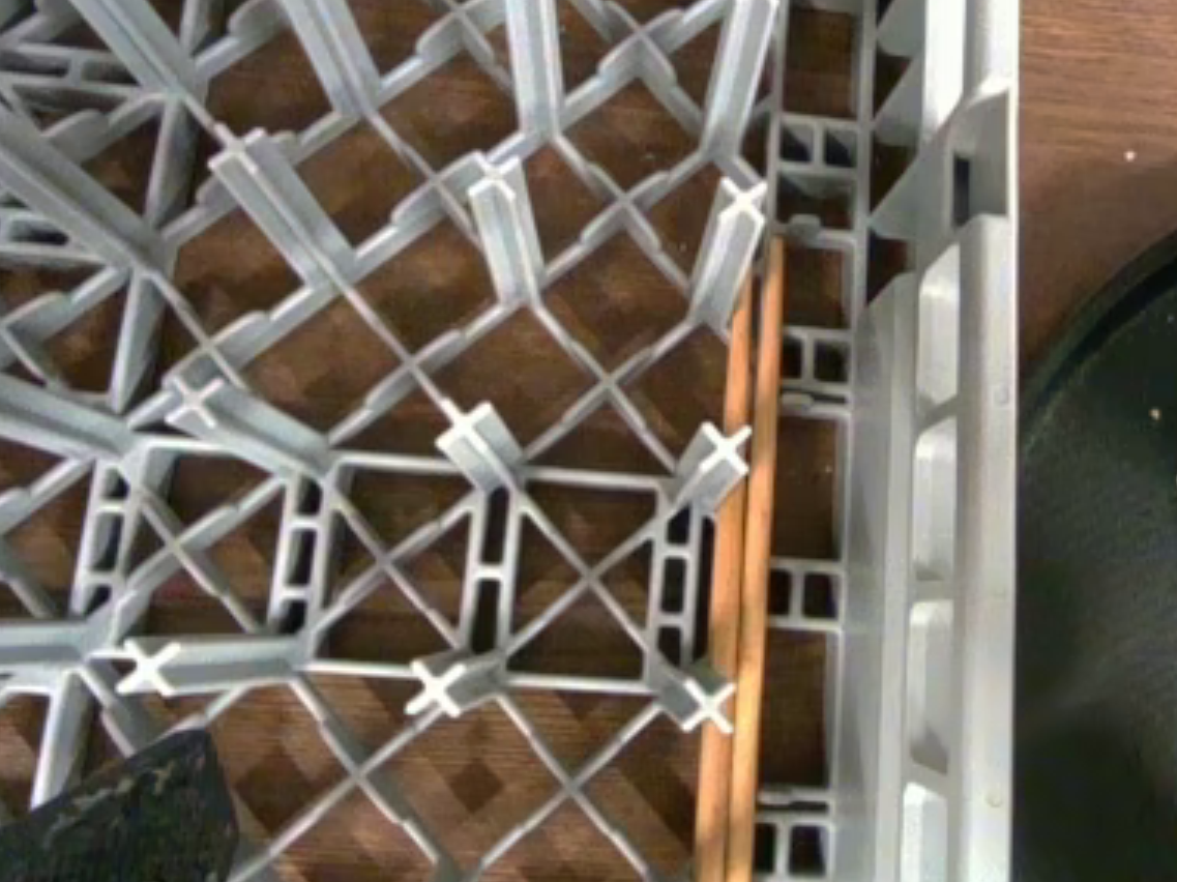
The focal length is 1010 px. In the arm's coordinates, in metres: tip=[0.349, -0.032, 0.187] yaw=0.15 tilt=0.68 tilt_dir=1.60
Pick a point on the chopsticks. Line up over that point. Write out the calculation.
Chopsticks: pixel (734, 644)
Where the gripper would land: (654, 698)
Error right in the image ≈ 0.020 m
Error up in the image ≈ 0.014 m
Image right, in the arm's axes = (cos(yaw), sin(yaw)) = (cos(0.15), sin(0.15)) = (0.989, 0.149)
Image up, in the arm's axes = (-sin(yaw), cos(yaw)) = (-0.149, 0.989)
Move = error right · image right + error up · image up = 0.020 · (0.989, 0.149) + 0.014 · (-0.149, 0.989) = (0.018, 0.017) m
Goal = tip + move = (0.349, -0.032) + (0.018, 0.017) = (0.367, -0.015) m
Length of the move = √(0.018² + 0.017²) = 0.025 m
Lined up already (within 0.02 m)? 0.025 ≥ 0.02, so no
